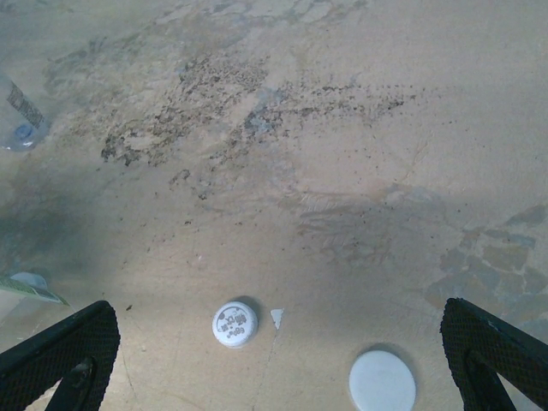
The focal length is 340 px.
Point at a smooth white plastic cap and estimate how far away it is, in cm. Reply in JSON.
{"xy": [383, 385], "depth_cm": 20.7}
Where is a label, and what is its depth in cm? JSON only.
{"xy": [18, 100], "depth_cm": 31.4}
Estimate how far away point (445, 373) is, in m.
0.209
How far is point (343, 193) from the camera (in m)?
0.277
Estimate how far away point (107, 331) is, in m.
0.091
